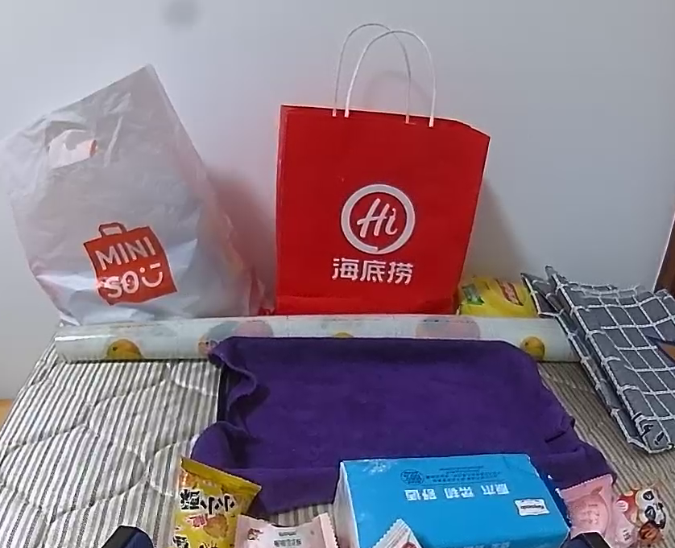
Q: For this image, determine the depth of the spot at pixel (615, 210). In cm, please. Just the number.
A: 73.1
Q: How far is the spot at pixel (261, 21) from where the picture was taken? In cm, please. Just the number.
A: 58.0
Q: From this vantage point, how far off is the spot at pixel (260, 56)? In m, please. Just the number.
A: 0.598
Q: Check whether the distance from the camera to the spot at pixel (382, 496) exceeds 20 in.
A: no
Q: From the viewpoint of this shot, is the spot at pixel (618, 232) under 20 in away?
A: no
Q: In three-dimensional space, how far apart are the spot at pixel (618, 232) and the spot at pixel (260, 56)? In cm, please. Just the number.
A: 61.9
